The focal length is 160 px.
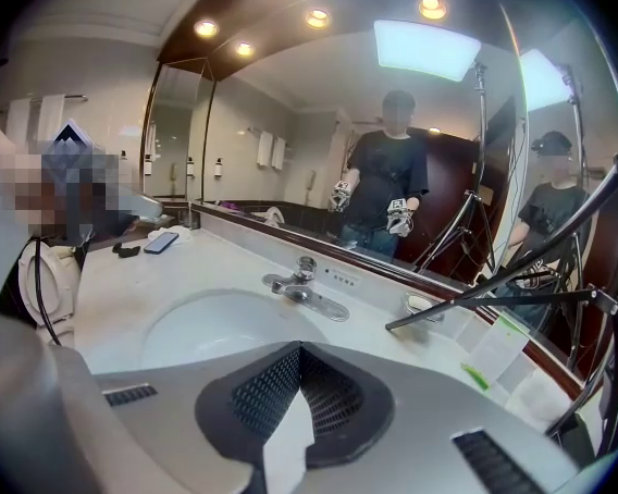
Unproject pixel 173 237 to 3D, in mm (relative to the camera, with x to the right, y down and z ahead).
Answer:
(-578, -48, 577)

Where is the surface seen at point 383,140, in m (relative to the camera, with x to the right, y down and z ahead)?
(0.456, -0.655, 0.868)

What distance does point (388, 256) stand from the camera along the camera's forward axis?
1.04 meters

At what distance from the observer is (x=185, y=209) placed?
793 millimetres

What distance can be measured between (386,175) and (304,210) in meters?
1.28

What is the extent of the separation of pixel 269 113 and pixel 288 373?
2.12 metres

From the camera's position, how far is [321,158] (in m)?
1.82

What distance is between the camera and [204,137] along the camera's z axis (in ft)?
3.52

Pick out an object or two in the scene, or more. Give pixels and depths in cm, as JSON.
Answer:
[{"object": "faucet", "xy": [299, 281], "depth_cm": 38.2}]

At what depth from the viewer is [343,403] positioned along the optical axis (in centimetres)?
6.1

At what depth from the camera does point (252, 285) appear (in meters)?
0.44

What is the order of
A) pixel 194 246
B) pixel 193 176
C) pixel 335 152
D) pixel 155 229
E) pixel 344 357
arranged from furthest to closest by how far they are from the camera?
pixel 335 152 > pixel 193 176 > pixel 155 229 > pixel 194 246 > pixel 344 357

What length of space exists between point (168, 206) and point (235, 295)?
0.93 metres

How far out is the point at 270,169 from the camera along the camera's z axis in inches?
69.52

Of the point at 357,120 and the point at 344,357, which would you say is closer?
the point at 344,357

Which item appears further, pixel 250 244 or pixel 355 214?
pixel 355 214

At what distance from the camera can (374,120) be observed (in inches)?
62.73

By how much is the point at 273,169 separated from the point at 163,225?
1375 millimetres
